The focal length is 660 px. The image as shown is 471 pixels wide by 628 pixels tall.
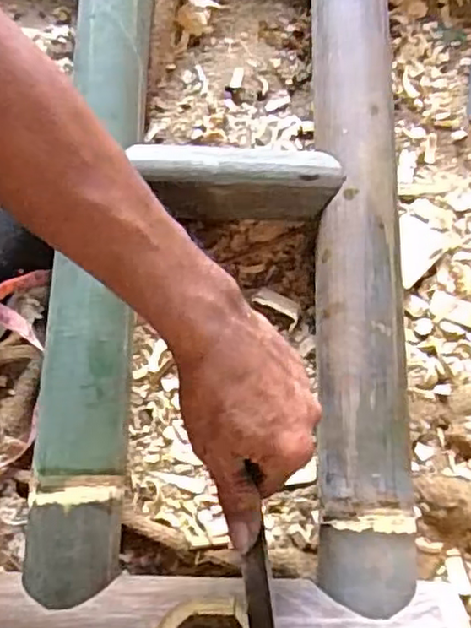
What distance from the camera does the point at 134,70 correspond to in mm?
537

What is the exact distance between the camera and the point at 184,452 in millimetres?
524

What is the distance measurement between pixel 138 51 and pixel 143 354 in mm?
250

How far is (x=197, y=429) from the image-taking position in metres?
0.394

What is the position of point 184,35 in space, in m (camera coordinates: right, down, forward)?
(-0.047, -0.257, 0.592)

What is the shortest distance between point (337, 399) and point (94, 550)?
0.195 metres

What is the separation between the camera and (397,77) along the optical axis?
590 mm

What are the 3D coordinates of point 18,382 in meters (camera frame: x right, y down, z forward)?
(-0.171, 0.052, 0.520)

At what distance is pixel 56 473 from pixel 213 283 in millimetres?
181

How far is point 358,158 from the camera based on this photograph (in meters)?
0.507

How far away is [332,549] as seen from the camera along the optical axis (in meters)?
0.455

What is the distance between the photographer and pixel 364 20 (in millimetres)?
532

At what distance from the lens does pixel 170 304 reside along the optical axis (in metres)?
0.362

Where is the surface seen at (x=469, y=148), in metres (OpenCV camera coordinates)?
(0.205, -0.148, 0.577)

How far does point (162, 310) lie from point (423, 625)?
10.28 inches

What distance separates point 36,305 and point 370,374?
0.262m

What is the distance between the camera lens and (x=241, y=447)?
394mm
